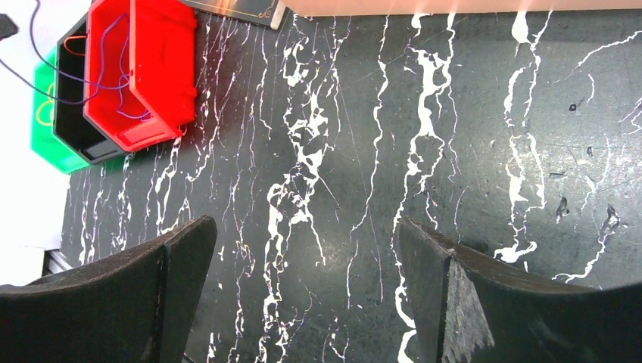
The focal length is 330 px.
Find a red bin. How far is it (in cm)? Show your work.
Location: (130, 110)
Edge pixels: (85, 76), (194, 76)
Size in the image = 194 - 85 = 109 px
Actual size ≈ 13.3 cm
Distance = focal length * actual size / size in the image = 330 * 13.3 / 109 = 40.3 cm
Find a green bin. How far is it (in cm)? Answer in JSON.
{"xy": [54, 151], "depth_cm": 55.7}
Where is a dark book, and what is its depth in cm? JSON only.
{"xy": [268, 18], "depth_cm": 32.0}
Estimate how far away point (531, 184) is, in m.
0.189
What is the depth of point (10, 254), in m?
0.635
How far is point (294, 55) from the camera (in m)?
0.307
